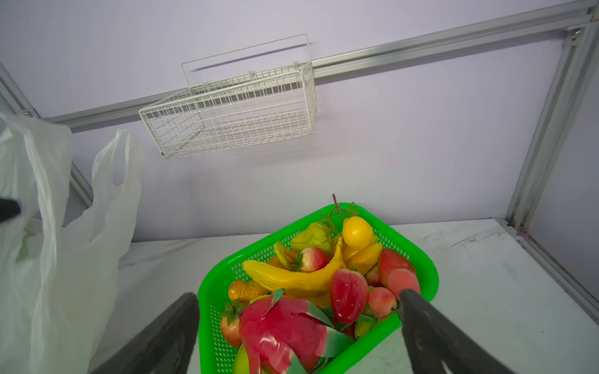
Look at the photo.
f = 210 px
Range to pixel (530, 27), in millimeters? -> About 336 millimeters
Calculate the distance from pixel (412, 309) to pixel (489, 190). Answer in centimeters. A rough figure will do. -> About 60 centimeters
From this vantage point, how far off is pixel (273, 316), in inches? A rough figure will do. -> About 10 inches
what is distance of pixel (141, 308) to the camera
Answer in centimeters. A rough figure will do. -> About 50 centimeters
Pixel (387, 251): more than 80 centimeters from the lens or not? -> Nope
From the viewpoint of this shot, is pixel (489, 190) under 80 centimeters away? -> Yep
